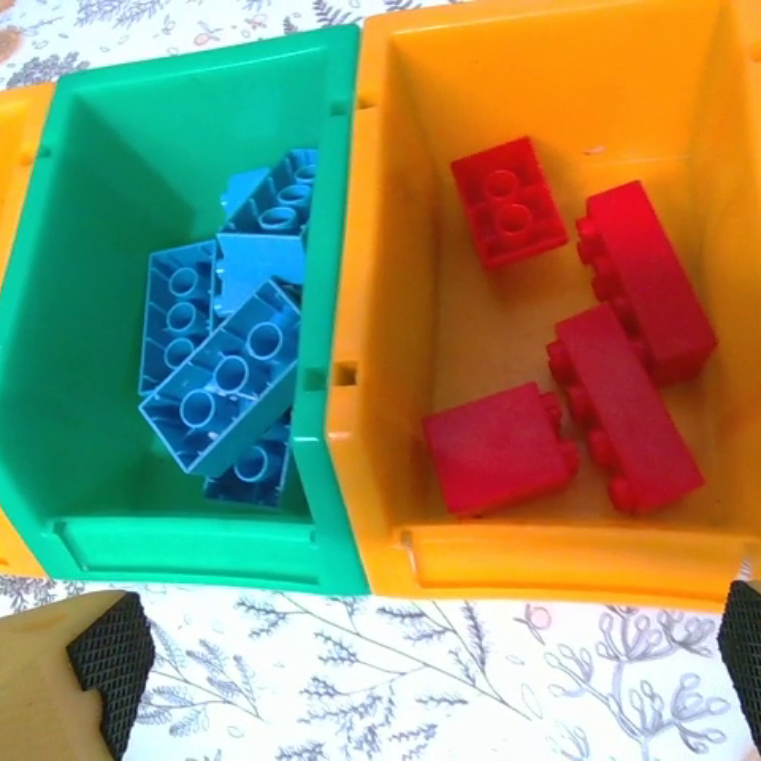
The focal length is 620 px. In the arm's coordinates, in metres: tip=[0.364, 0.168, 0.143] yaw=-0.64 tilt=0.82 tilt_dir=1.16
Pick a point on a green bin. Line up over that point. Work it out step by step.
Green bin: at (27, 317)
Where the gripper would land: (525, 610)
Offset right in the image ~ -0.148 m
Offset up in the image ~ 0.093 m
Image right, in the arm's axes = (cos(yaw), sin(yaw)) = (cos(-0.64), sin(-0.64)) = (0.802, -0.597)
Image up, in the arm's axes = (-sin(yaw), cos(yaw)) = (0.597, 0.802)
Move = offset right * image right + offset up * image up = -0.148 * (0.802, -0.597) + 0.093 * (0.597, 0.802) = (-0.063, 0.163) m
Target = tip + move = (0.364, 0.168) + (-0.063, 0.163) = (0.301, 0.331) m
Distance to move = sqrt((-0.063)**2 + 0.163**2) = 0.175 m
Lined up already (within 0.02 m)? 0.175 >= 0.02, so no
